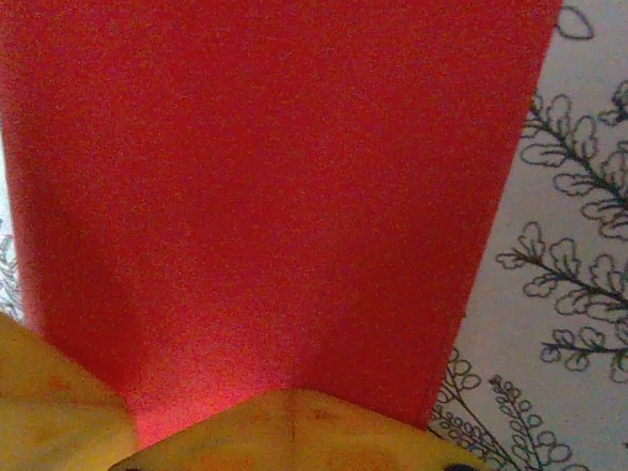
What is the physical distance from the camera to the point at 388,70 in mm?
65

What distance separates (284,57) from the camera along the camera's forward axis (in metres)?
0.07

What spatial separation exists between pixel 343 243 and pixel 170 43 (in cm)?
4.8

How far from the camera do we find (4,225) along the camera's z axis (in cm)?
16.2

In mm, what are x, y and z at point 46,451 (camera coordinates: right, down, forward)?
(-40, 33, 70)

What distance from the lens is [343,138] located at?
71 millimetres

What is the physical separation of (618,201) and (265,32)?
5.3cm

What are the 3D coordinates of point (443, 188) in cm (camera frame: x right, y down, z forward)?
(1.7, -0.6, 6.5)

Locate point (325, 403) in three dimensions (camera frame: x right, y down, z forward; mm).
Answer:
(2, 29, 83)

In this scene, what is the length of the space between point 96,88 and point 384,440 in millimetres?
84

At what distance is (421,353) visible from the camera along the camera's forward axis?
74 mm

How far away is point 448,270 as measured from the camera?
0.07 metres

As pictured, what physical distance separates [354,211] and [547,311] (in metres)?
0.03

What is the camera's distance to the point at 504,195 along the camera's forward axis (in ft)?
0.20

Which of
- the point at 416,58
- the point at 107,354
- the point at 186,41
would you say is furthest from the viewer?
the point at 107,354

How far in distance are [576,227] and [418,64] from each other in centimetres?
2.8

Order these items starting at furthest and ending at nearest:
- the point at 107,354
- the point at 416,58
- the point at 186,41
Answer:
the point at 107,354, the point at 186,41, the point at 416,58

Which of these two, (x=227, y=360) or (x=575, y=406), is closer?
(x=575, y=406)

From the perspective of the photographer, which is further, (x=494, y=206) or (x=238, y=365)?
(x=238, y=365)

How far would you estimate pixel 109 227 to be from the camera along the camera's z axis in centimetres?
10.5

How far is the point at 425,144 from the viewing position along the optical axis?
65 millimetres

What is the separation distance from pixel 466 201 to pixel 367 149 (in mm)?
16

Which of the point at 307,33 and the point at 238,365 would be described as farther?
the point at 238,365
